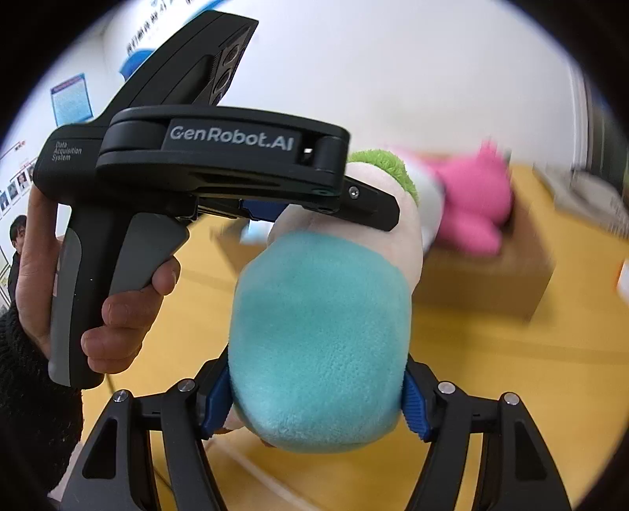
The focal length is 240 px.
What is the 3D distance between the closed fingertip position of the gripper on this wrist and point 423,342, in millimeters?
153

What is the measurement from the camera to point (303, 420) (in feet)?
0.243

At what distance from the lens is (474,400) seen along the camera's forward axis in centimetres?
6.8

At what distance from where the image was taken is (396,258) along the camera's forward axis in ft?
0.377

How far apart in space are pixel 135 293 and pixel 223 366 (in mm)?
50

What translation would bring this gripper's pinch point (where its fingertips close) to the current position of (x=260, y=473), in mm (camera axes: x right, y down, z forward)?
(-51, 144, 25)

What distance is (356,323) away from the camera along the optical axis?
8.8cm

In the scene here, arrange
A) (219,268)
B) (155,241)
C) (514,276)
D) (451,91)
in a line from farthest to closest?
(451,91), (219,268), (514,276), (155,241)

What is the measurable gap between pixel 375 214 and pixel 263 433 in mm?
103

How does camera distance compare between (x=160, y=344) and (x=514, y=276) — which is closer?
(x=514, y=276)

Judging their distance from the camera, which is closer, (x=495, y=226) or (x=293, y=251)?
(x=293, y=251)

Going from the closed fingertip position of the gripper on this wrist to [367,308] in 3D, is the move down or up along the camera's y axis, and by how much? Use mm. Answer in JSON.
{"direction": "up", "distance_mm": 22}

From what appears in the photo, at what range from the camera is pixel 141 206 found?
0.068m

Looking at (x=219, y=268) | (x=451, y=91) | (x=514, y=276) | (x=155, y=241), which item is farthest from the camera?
(x=451, y=91)

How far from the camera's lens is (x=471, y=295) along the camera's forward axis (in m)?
0.210

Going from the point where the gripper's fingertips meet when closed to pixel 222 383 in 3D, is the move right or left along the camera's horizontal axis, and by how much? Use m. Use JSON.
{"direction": "left", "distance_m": 0.038}

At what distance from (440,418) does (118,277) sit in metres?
0.131

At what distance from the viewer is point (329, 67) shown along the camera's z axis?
2.278 feet

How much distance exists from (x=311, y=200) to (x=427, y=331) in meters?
0.220

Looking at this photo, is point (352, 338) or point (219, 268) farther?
point (219, 268)

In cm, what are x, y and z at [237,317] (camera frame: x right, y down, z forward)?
(-3.3, 1.9, 9.7)

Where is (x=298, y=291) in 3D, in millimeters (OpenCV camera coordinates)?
(-7, 8, 92)

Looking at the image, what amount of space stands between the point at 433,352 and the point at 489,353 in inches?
2.48

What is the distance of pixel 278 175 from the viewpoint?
5.5 cm

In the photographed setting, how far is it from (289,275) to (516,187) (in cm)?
41.4

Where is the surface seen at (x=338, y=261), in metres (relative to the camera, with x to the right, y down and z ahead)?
(0.009, -0.004, 0.099)

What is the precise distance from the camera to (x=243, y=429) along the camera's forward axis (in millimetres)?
194
